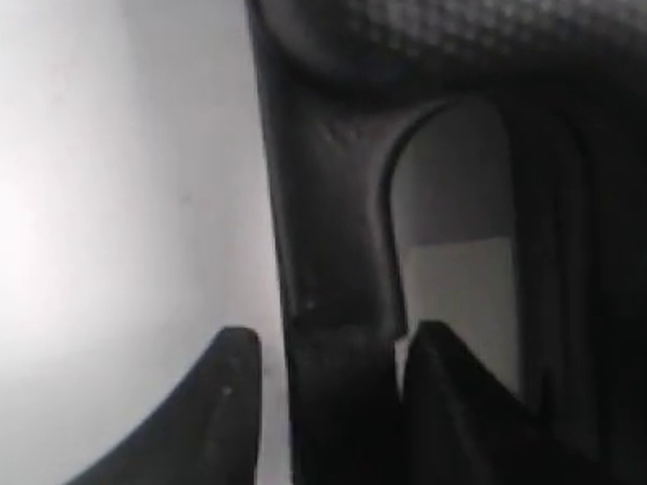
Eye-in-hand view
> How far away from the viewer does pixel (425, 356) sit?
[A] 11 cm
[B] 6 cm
A
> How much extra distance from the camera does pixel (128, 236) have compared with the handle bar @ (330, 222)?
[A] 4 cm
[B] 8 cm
A
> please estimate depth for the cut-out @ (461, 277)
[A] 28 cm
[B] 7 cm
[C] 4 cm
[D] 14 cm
D
